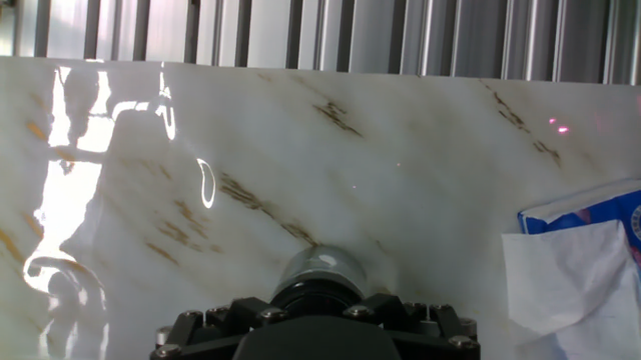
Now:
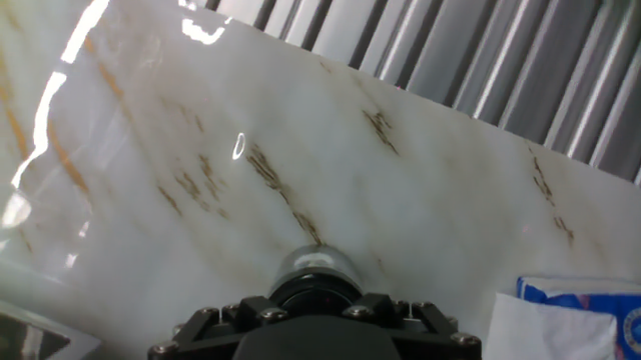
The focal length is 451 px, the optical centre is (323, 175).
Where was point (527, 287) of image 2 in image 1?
[527, 220]
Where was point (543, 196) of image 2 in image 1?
[515, 127]
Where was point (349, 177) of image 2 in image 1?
[322, 173]
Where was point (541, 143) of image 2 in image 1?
[495, 77]
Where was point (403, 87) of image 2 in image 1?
[345, 70]
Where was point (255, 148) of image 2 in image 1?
[225, 177]
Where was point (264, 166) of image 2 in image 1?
[239, 191]
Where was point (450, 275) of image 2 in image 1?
[450, 233]
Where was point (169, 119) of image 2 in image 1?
[136, 177]
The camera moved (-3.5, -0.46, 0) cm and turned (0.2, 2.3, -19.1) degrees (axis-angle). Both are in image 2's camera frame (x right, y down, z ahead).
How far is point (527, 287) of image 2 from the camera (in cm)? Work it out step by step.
In image 1: (527, 220)
Lens distortion: small
Corrected for the turn = (527, 220) rotated by (-0.2, -2.3, 19.1) degrees = (480, 281)
Shift in x = 480 - 527 = -47 px
Pixels from centre = 480 - 323 = 157 px
Depth = (focal length · move right - pixels from centre · move ahead) / shift = (451 · (-3.5) - 157 · 0) / (-47) = (-1578.5 - 0) / (-47) = -1578.5 / (-47) = 33.6 cm
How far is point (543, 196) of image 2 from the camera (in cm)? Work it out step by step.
In image 1: (515, 127)
Lens distortion: small
Corrected for the turn = (515, 127) rotated by (-0.2, -2.3, 19.1) degrees = (499, 191)
Shift in x = 499 - 543 = -44 px
Pixels from centre = 499 - 323 = 176 px
Depth = (focal length · move right - pixels from centre · move ahead) / shift = (451 · (-3.5) - 176 · 0) / (-44) = (-1578.5 - 0) / (-44) = -1578.5 / (-44) = 35.9 cm
